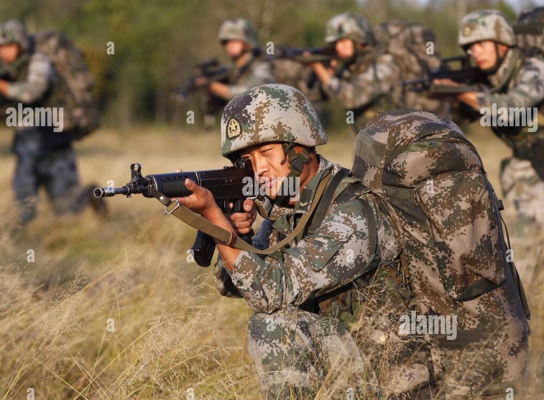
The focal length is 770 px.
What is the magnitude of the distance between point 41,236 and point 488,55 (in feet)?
16.3

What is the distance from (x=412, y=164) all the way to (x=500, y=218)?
525mm

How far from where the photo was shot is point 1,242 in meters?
5.46

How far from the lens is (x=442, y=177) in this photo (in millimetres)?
3270

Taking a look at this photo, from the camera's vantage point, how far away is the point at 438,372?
3480 millimetres

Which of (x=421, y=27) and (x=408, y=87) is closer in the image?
(x=408, y=87)

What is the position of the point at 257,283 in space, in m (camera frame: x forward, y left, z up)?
(3.16, 0.06, -0.34)

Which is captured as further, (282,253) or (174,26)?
(174,26)

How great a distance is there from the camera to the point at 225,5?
101 feet

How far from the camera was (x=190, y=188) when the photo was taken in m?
3.11

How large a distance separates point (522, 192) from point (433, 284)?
3.54 metres

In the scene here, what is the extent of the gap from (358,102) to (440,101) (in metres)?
1.02

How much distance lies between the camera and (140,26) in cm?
3621

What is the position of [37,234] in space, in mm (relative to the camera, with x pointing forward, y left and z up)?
(8437, 2560, -372)

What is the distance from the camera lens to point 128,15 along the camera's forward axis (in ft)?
131

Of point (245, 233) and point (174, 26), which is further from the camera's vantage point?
point (174, 26)

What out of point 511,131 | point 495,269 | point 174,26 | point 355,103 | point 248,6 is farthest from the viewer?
point 174,26

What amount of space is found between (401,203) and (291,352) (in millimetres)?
810

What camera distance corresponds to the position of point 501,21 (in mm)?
6327

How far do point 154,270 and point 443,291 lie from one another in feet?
7.88

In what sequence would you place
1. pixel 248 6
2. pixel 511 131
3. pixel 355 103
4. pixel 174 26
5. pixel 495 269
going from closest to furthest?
pixel 495 269 < pixel 511 131 < pixel 355 103 < pixel 248 6 < pixel 174 26

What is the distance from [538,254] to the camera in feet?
20.0

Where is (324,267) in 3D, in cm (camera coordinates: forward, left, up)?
(318, -22, -28)
